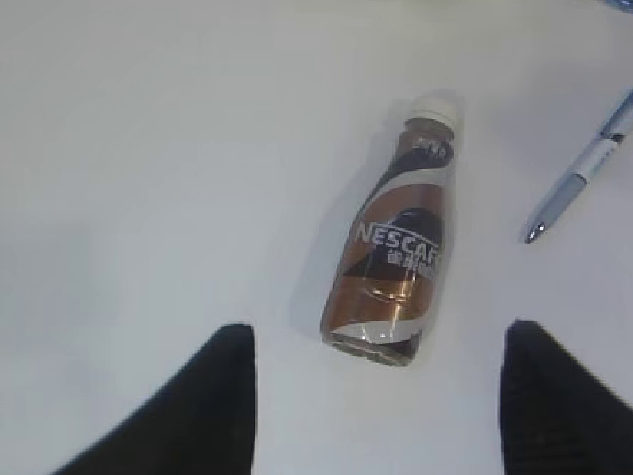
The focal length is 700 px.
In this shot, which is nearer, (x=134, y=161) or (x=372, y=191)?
(x=372, y=191)

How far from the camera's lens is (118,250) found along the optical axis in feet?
1.542

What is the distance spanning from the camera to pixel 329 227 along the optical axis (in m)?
0.459

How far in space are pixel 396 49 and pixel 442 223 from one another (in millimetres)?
138

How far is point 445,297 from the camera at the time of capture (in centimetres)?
44.2

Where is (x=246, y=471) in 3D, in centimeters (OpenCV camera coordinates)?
(-1.1, 3.6, 11.4)

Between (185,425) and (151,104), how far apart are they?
42.7cm

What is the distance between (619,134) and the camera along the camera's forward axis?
17.47 inches

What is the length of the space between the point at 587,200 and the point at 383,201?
140mm

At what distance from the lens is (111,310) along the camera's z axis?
1.518 ft

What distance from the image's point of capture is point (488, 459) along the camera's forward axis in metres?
0.422

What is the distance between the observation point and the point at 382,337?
15.12 inches

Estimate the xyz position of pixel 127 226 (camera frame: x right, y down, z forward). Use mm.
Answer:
(-123, -8, 473)

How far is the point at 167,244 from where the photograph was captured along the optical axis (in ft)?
1.534

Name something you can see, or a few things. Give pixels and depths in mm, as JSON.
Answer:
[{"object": "coffee bottle", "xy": [394, 246], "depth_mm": 395}]

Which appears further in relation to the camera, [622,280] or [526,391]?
[622,280]

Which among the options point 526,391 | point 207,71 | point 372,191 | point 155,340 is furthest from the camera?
point 207,71

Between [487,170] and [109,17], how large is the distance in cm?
28.6
